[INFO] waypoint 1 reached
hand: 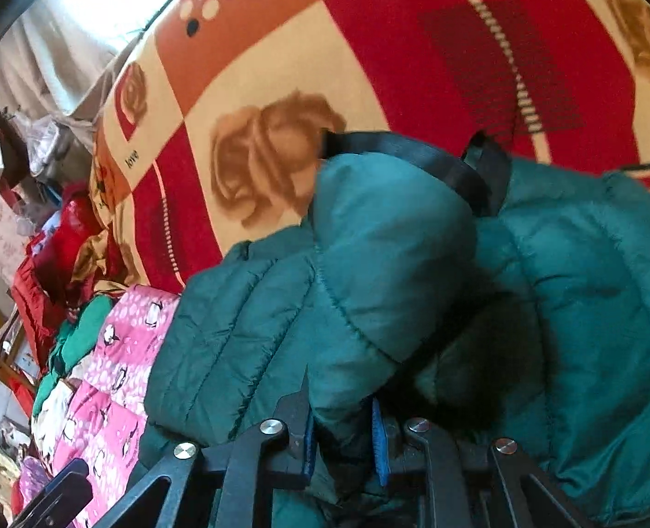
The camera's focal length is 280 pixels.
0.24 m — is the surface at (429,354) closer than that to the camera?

Yes

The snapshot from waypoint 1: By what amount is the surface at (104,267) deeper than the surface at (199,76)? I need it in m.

Roughly 0.247 m

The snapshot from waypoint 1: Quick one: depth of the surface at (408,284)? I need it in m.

Roughly 0.071 m

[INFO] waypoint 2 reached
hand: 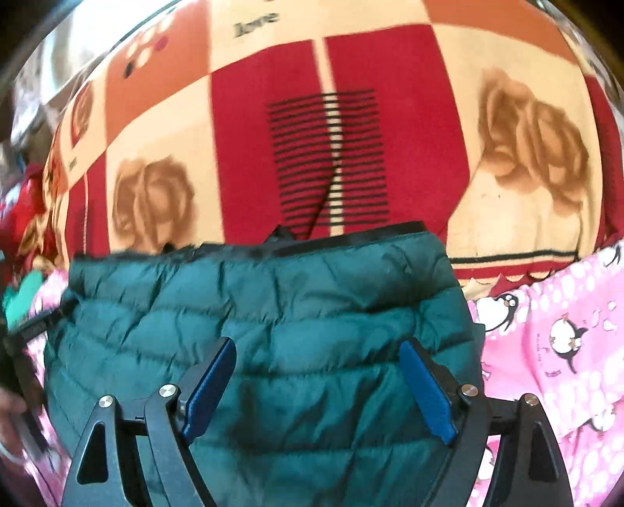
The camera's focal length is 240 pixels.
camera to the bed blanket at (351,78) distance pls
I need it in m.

Roughly 0.175 m

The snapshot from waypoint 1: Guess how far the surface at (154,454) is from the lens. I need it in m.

Roughly 0.173 m

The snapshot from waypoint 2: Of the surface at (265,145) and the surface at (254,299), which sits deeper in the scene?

The surface at (265,145)

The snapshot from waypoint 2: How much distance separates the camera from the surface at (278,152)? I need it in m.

Roughly 0.215 m

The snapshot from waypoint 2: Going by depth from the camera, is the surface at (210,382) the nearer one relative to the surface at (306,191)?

Yes

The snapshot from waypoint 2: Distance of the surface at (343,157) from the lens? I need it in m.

Roughly 0.208 m

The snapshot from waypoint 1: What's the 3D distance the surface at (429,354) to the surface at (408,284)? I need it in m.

Roughly 0.046 m

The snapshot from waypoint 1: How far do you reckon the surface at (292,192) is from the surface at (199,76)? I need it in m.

Roughly 0.233 m

